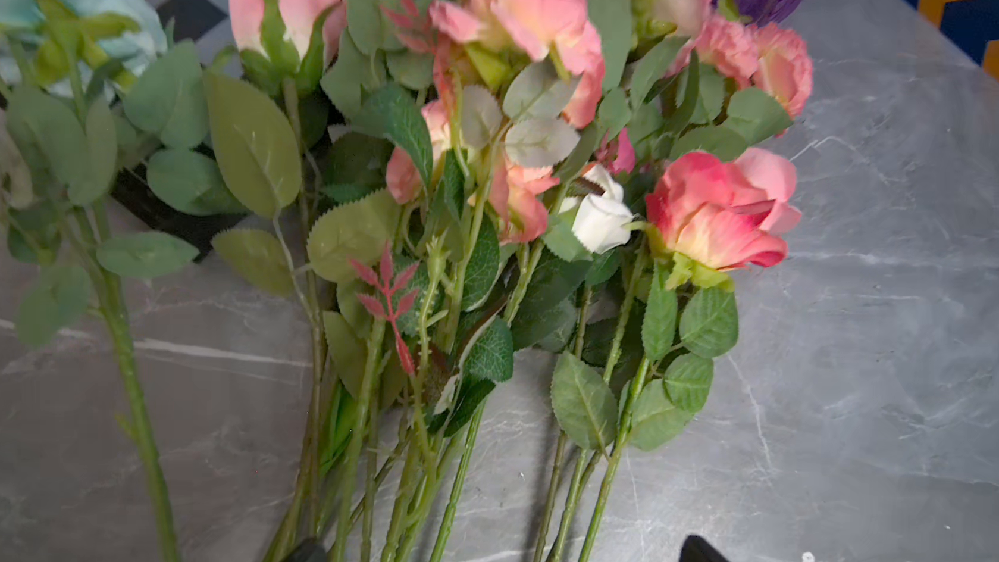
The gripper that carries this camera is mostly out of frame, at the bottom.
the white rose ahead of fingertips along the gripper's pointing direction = 155 mm
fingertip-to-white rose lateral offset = 52 mm to the right
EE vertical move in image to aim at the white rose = up
